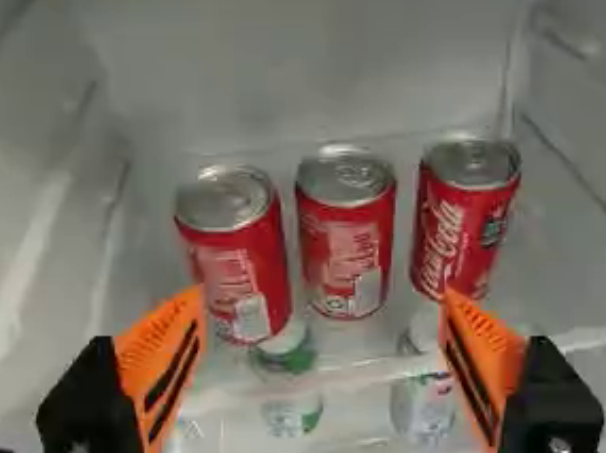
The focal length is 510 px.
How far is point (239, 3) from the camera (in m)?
0.42
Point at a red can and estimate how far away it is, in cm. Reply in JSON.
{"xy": [228, 211], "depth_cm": 26.8}
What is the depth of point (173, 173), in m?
0.50
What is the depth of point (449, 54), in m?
0.47
